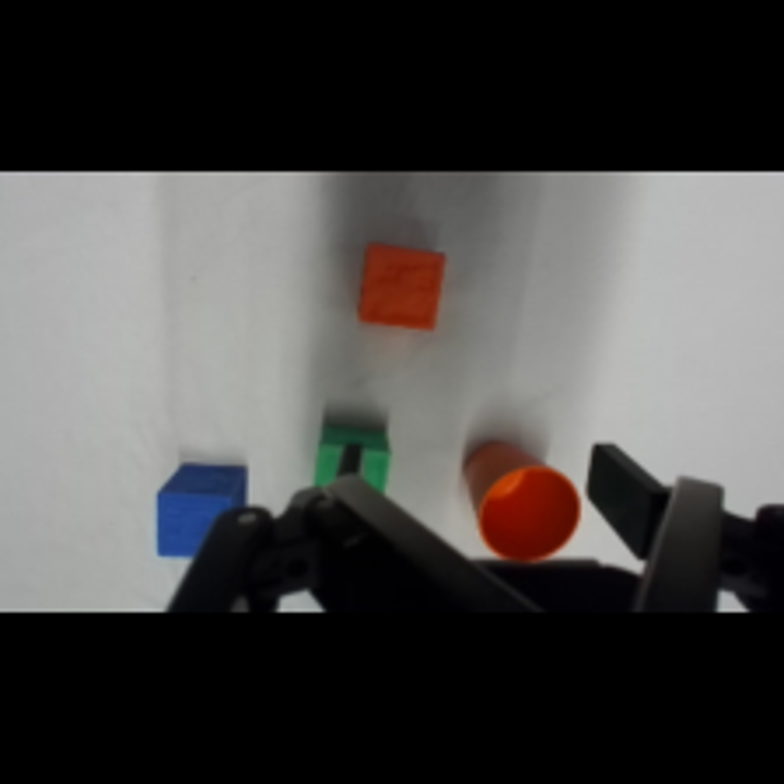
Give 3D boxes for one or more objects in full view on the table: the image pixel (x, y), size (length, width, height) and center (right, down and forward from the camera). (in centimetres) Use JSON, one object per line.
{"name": "blue cube", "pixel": [194, 498], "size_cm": [6.0, 5.9, 5.1], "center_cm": [-15.1, 9.4, 34.8]}
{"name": "orange cup", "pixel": [526, 509], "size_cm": [8.2, 7.6, 7.8], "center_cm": [10.3, 8.4, 35.6]}

